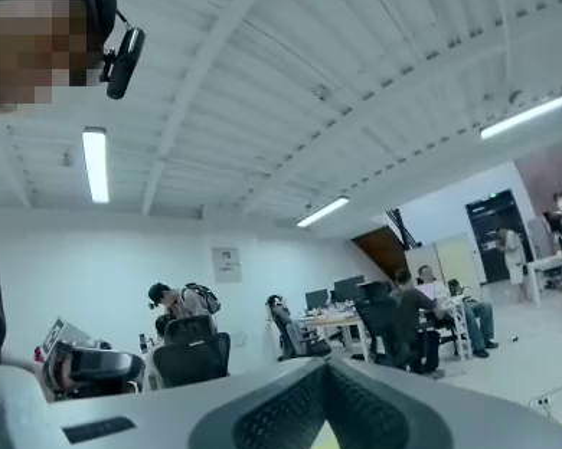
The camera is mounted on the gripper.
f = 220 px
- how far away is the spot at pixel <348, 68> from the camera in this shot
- 1.70 meters
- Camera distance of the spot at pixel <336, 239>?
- 5.63 meters
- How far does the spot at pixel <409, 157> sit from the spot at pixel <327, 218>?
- 2.24 meters
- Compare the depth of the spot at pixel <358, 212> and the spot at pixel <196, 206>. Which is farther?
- the spot at pixel <358, 212>
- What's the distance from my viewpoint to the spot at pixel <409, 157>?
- 3.07 meters
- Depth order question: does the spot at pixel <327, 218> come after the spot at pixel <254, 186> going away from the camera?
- yes
